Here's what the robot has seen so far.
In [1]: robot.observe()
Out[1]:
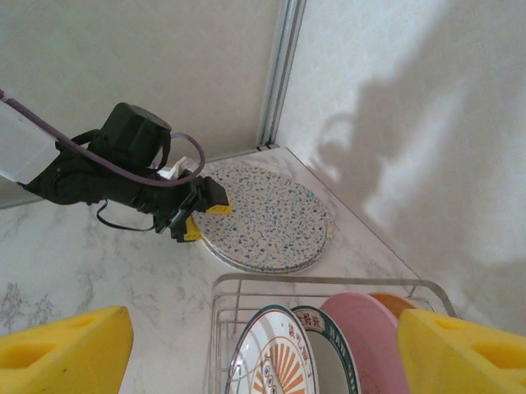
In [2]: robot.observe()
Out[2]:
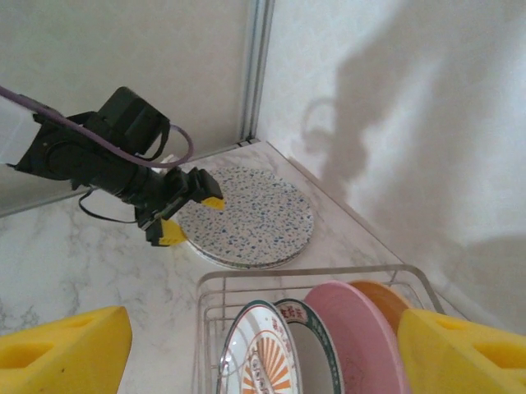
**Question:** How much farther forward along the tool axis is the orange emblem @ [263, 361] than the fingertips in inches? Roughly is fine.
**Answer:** 6 in

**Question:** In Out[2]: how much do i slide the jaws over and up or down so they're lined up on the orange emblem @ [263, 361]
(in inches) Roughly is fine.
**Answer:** left by 0 in, down by 9 in

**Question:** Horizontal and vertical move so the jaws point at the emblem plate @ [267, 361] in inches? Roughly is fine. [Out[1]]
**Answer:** right by 0 in, down by 9 in

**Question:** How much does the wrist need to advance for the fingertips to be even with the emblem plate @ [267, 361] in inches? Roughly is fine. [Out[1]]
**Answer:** 7 in

